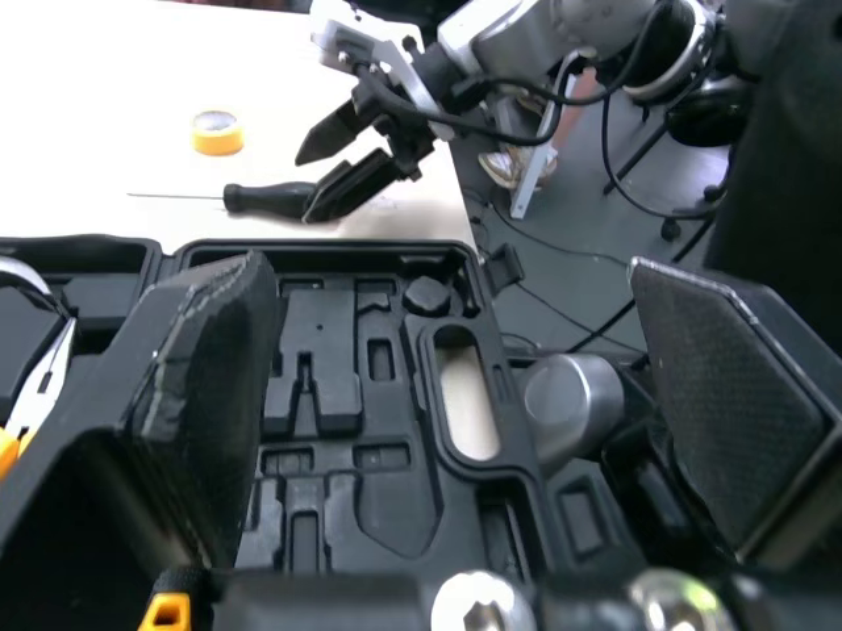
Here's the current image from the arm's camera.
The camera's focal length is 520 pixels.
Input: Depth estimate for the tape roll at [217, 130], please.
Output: 44.7 centimetres
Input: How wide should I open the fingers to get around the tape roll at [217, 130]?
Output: 4.1 centimetres
